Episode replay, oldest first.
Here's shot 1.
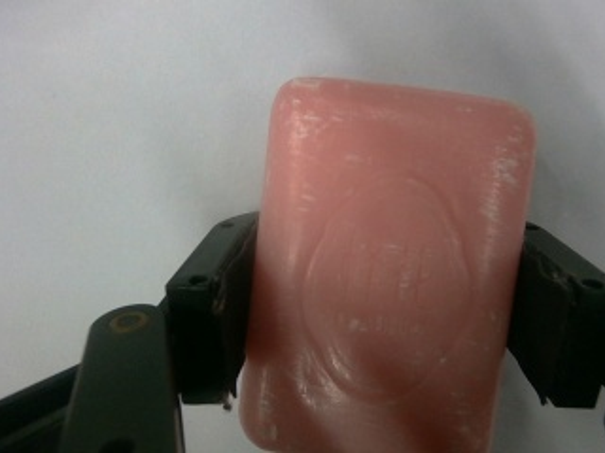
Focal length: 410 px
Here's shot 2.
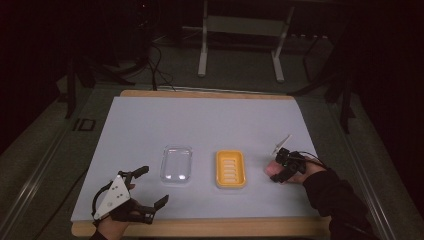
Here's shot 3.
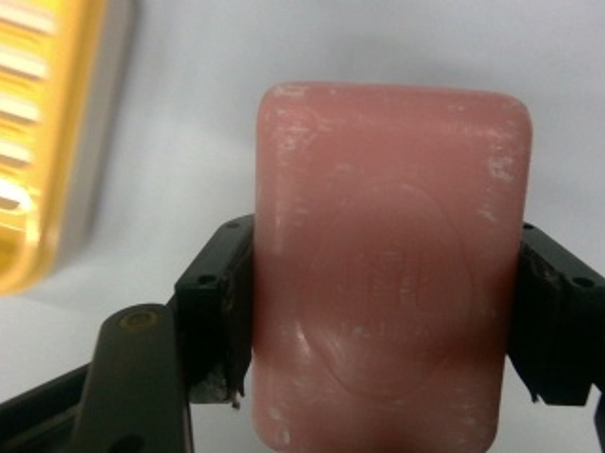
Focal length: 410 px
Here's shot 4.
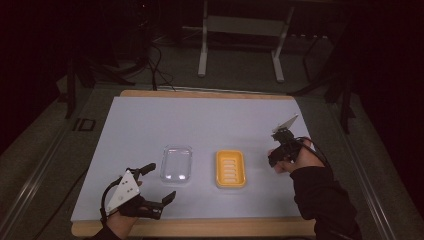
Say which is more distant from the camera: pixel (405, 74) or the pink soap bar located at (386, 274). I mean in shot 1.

pixel (405, 74)

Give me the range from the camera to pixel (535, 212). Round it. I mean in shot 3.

approx. 7 inches

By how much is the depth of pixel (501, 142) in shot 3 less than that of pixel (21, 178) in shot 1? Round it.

2 inches

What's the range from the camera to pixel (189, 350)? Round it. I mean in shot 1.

approx. 3 inches

